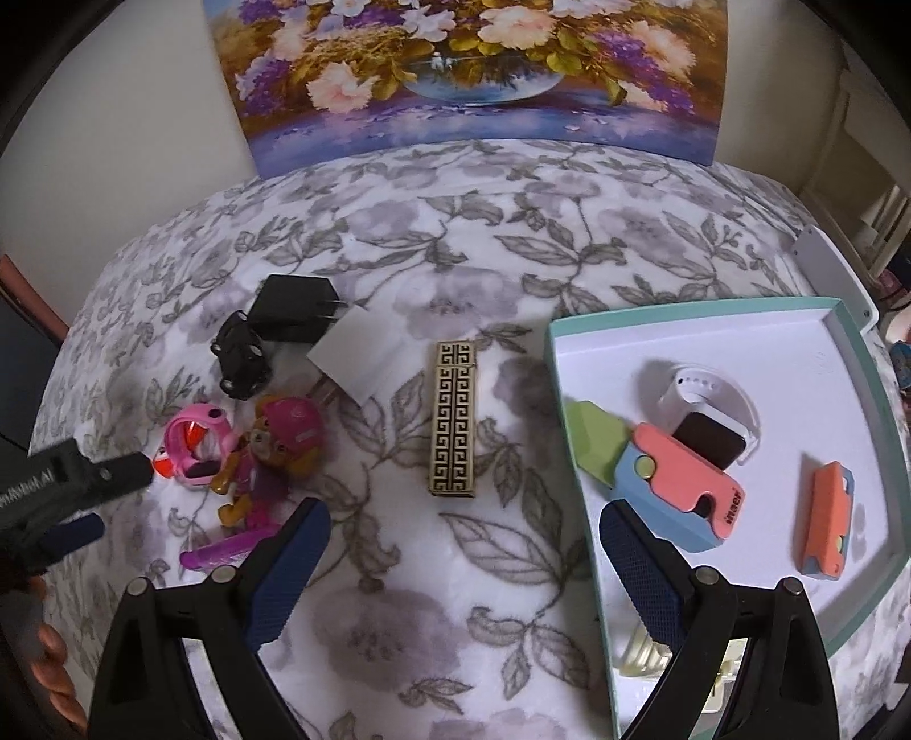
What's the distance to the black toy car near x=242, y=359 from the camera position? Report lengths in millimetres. 183 millimetres
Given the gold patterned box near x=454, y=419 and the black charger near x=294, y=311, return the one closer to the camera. the gold patterned box
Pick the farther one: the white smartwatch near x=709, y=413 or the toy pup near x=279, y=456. the toy pup
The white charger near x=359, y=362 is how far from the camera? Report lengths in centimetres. 17.5 centimetres
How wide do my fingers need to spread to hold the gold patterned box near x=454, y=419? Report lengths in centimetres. 2.0 centimetres
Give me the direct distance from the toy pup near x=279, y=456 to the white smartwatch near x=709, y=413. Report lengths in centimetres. 20.9 centimetres
